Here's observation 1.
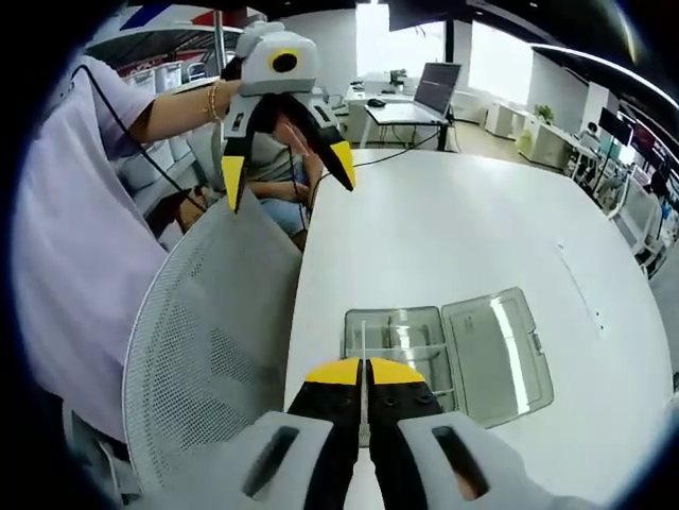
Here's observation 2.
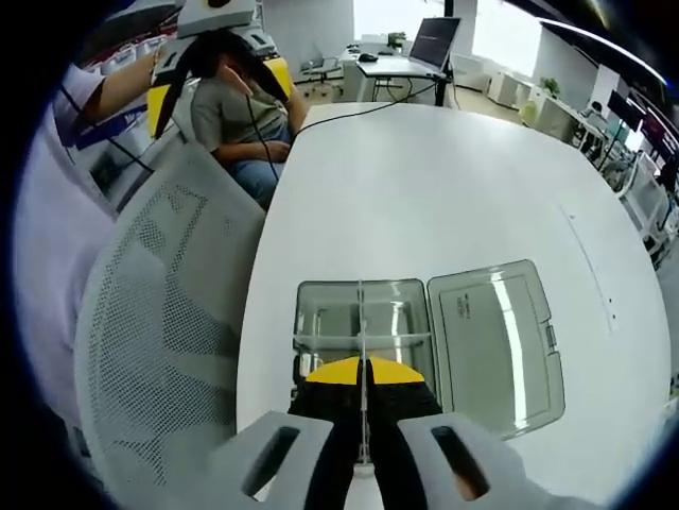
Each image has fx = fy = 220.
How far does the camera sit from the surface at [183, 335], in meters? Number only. 0.186
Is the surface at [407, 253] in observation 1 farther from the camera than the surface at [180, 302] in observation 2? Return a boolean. true
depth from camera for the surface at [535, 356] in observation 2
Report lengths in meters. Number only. 0.135
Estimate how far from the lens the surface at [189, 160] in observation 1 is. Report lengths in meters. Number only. 1.198
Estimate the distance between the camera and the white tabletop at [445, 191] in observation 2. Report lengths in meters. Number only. 0.334
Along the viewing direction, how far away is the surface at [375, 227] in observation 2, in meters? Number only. 0.295
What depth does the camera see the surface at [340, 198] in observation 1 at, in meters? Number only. 0.506
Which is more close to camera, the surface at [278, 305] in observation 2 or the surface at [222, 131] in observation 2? surface at [278, 305] in observation 2
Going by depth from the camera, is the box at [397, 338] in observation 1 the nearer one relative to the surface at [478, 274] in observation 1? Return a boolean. true
